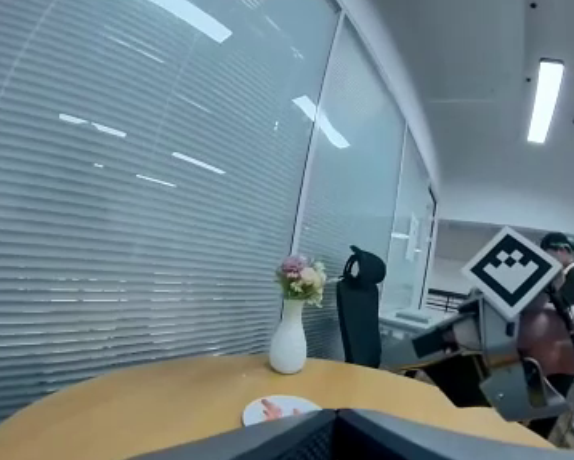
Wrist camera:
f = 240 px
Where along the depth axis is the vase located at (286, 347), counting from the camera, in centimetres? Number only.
56.8
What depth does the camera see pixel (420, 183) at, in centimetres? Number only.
239.6
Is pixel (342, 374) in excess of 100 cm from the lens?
No.
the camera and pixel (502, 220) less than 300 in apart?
Yes.
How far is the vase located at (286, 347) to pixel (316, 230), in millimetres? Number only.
589
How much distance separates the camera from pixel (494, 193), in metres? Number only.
2.821
